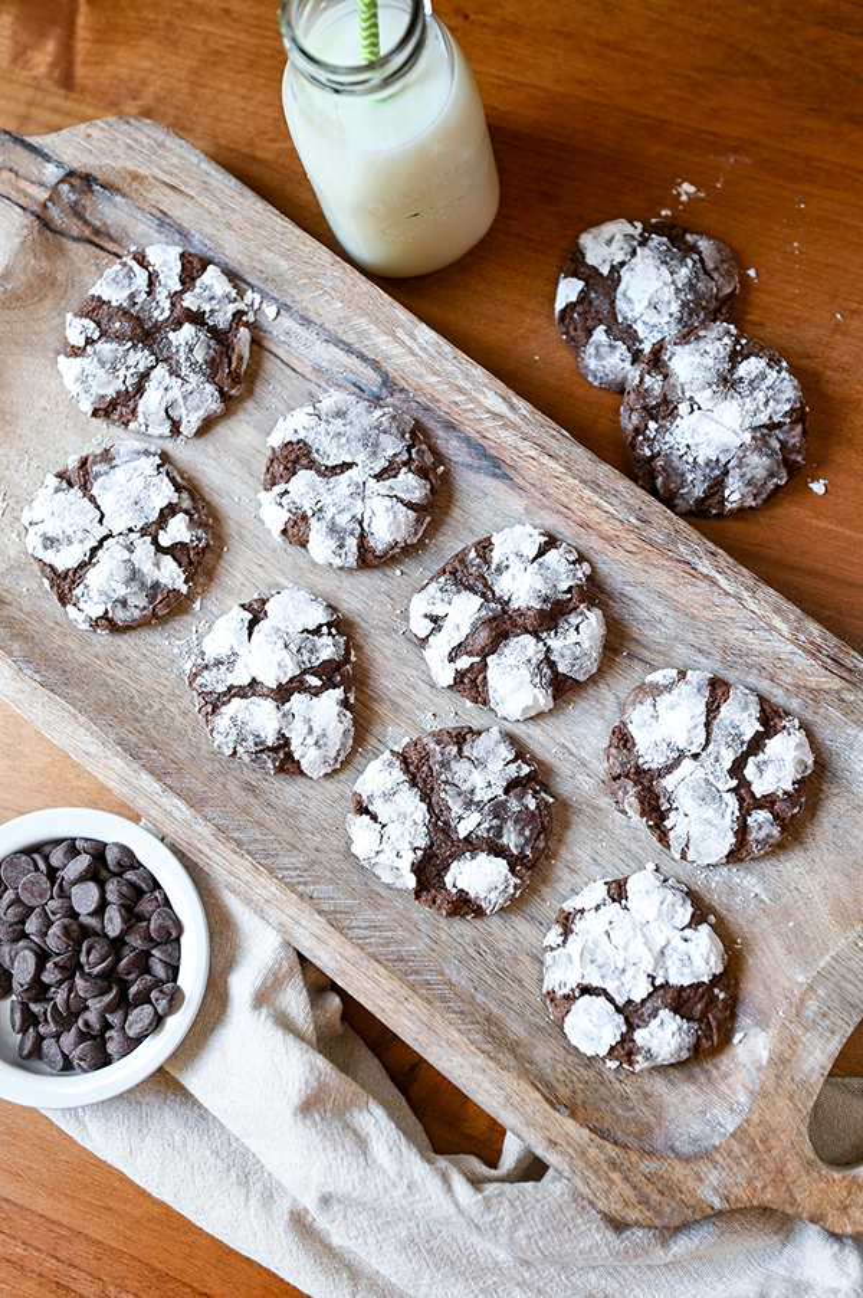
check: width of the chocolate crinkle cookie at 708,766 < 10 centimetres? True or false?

true

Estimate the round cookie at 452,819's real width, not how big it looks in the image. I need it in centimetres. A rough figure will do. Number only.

6

